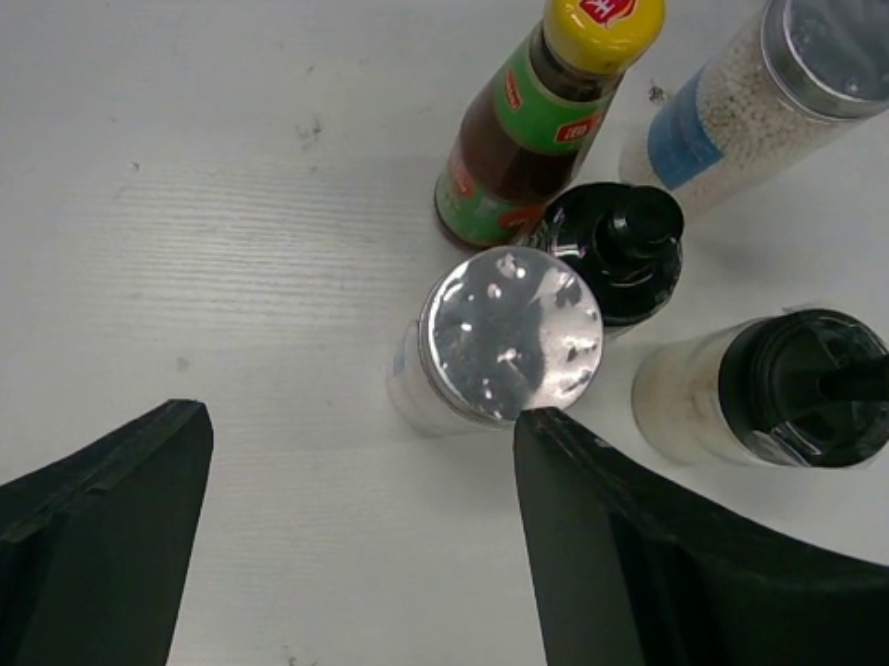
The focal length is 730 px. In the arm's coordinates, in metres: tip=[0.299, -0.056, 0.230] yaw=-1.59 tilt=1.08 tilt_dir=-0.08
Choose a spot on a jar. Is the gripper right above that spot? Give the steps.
Jar: pixel (836, 47)
Spot straight below the gripper: (332, 453)
Gap right in the picture: about 0.169 m
Gap up in the picture: about 0.135 m
Picture right, in the arm's axes = (cos(yaw), sin(yaw)) = (cos(-1.59), sin(-1.59)) = (-0.019, -1.000)
Picture up, in the arm's axes = (-sin(yaw), cos(yaw)) = (1.000, -0.019)
Move = gap right * picture right + gap up * picture up = 0.169 * (-0.019, -1.000) + 0.135 * (1.000, -0.019) = (0.132, -0.172) m
Goal = tip + move = (0.299, -0.056) + (0.132, -0.172) = (0.431, -0.228) m
Length of the move = sqrt(0.132^2 + (-0.172)^2) = 0.217 m
Lined up (within 0.02 m)? 0.217 >= 0.02, so no
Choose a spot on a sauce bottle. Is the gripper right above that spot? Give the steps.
Sauce bottle: pixel (531, 125)
Spot straight below the gripper: (332, 453)
Gap right in the picture: about 0.063 m
Gap up in the picture: about 0.106 m
Picture right, in the arm's axes = (cos(yaw), sin(yaw)) = (cos(-1.59), sin(-1.59)) = (-0.019, -1.000)
Picture up, in the arm's axes = (-sin(yaw), cos(yaw)) = (1.000, -0.019)
Move = gap right * picture right + gap up * picture up = 0.063 * (-0.019, -1.000) + 0.106 * (1.000, -0.019) = (0.105, -0.065) m
Goal = tip + move = (0.299, -0.056) + (0.105, -0.065) = (0.404, -0.121) m
Length of the move = sqrt(0.105^2 + (-0.065)^2) = 0.123 m
Lined up (within 0.02 m)? 0.123 >= 0.02, so no
